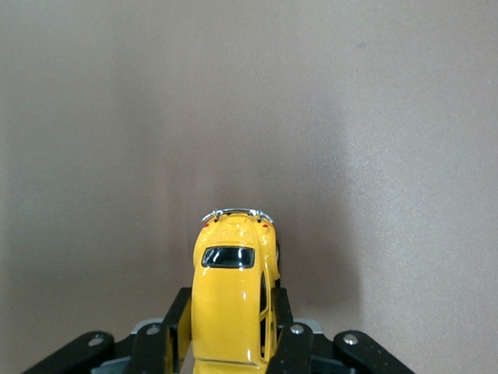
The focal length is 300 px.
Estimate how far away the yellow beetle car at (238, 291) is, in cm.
14.2
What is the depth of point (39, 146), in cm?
20.8
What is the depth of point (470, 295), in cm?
15.3
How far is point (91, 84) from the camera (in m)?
0.202
